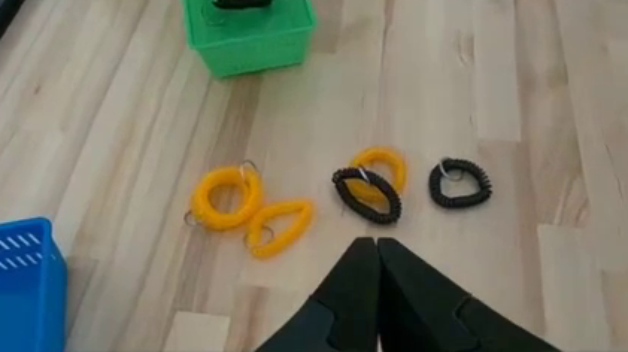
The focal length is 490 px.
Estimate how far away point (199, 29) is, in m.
0.468
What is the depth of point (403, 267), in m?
0.086
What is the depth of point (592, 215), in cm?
40.2
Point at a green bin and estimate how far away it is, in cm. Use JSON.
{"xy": [245, 41], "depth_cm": 42.2}
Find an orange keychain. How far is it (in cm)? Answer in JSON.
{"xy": [378, 154], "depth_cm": 42.0}
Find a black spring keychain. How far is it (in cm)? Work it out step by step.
Location: (464, 166)
Opposite edges: (428, 183), (490, 183)
Size in pixels = 490 - 428 = 62 px
Real size ≈ 5.2 cm
Distance from the camera = focal length · real size / size in pixels = 490 · 5.2 / 62 = 41.1 cm
